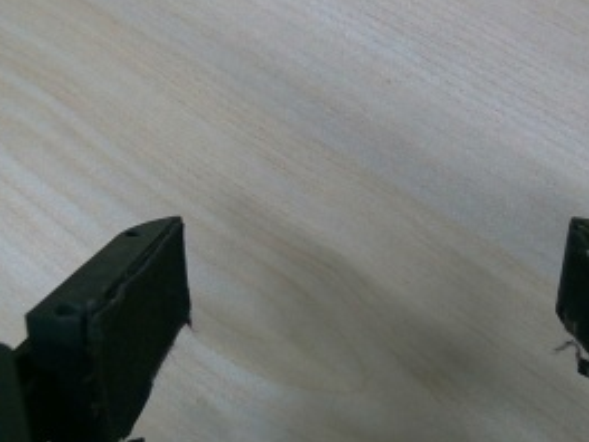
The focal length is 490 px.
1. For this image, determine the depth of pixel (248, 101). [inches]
5.3 inches
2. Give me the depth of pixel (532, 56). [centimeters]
12.6 centimeters
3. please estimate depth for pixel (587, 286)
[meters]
0.081 meters
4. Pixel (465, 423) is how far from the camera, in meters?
0.120 meters
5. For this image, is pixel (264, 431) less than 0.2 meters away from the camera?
Yep
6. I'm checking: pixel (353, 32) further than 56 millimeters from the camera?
Yep
